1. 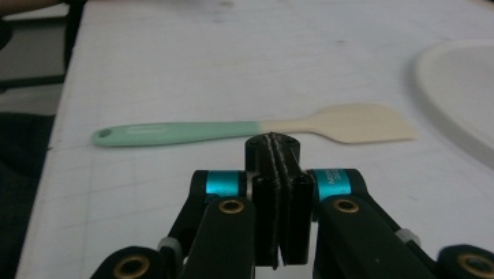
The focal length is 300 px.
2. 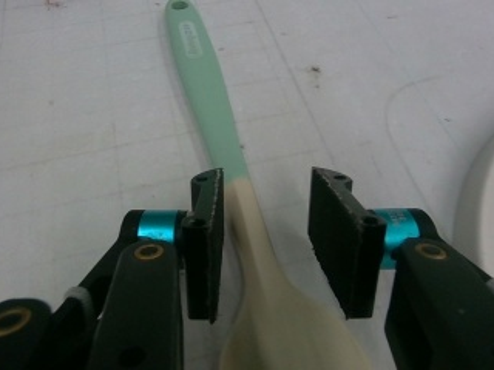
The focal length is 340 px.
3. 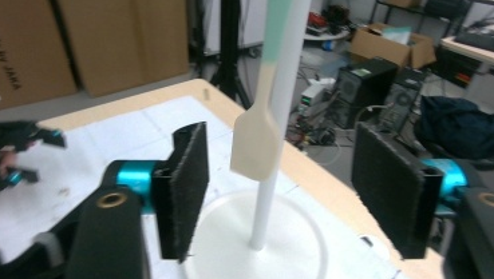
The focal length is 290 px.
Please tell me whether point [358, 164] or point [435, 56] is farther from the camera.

point [435, 56]

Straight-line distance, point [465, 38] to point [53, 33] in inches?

85.5

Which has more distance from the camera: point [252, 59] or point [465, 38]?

point [252, 59]

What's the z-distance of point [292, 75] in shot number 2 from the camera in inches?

5.8

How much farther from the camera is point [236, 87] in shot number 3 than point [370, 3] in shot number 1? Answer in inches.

49.6

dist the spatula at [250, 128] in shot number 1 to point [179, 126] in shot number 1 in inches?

1.8

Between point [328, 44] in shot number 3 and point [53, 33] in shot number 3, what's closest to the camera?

point [53, 33] in shot number 3

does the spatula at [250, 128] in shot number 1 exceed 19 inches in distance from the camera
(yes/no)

no

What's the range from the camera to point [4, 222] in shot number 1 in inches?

7.8

